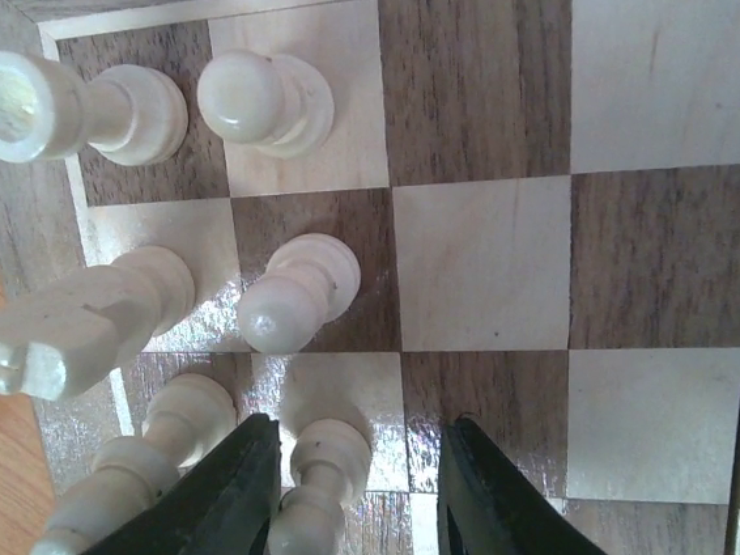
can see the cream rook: Yes
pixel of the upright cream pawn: [326, 467]
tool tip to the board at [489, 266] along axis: 0.4 in
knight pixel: [72, 330]
